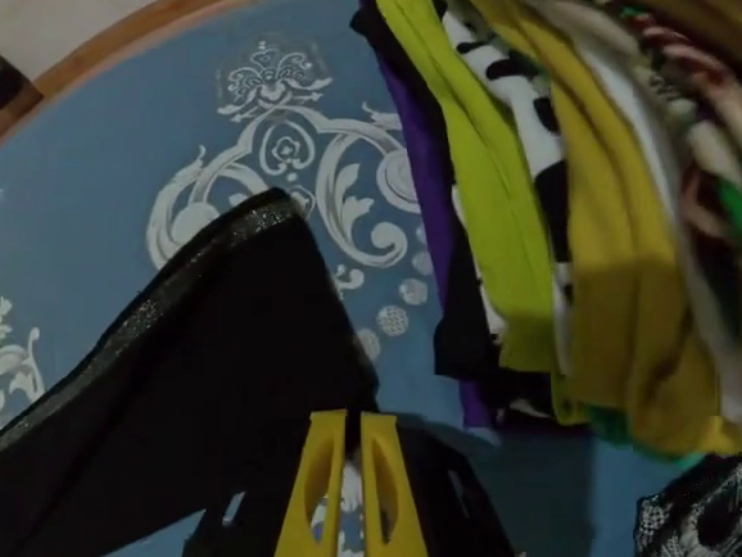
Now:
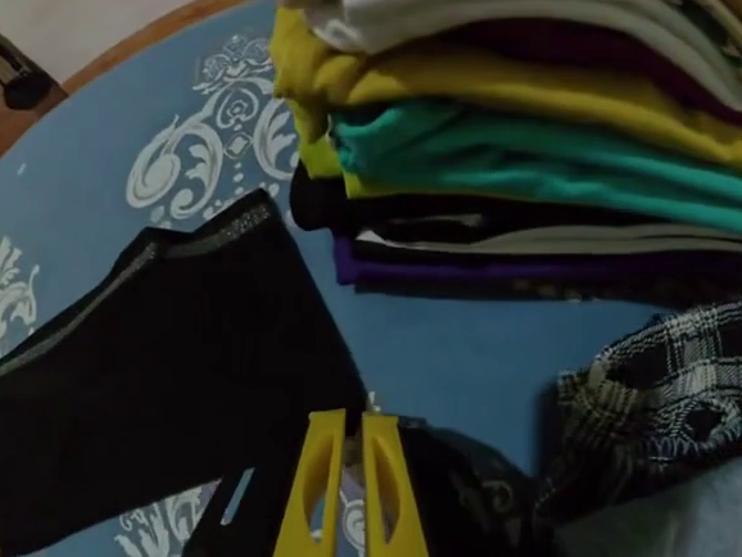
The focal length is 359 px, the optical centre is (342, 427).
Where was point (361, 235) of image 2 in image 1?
[517, 403]
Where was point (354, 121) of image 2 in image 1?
moved
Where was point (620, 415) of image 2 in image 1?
out of view
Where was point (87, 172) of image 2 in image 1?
[87, 210]
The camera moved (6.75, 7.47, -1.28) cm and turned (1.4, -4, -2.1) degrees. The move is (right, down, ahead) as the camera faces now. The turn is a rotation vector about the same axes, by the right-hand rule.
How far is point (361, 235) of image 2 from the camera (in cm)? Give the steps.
Same point in image 1: (517, 403)
Lens distortion: too large to triangulate
Depth: about 13.5 cm
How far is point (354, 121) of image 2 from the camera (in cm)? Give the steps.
Same point in image 1: it moved, so can't triangulate
Depth: about 6.3 cm
